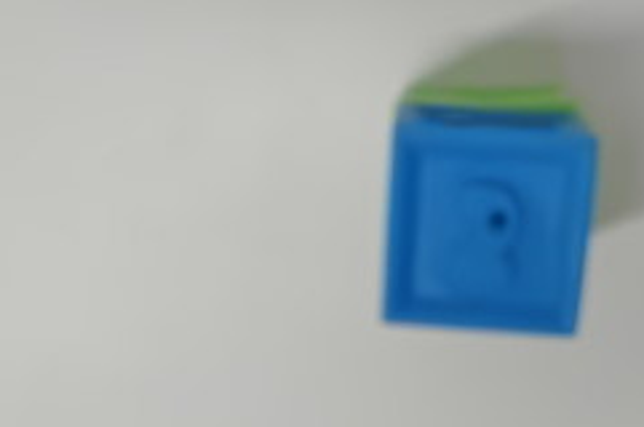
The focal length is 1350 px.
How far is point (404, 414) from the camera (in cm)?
48.2
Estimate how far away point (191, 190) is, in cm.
46.0
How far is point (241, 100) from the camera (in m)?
0.45
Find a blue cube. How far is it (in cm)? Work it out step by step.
Pixel: (493, 188)
Opposite edges: (391, 212), (588, 226)
Size in the image = sqrt((588 - 391)**2 + (226 - 212)**2) = 197 px
Physical size ~ 5.2 cm
Depth = focal length * physical size / size in the image = 1350 * 5.2 / 197 = 35.6 cm
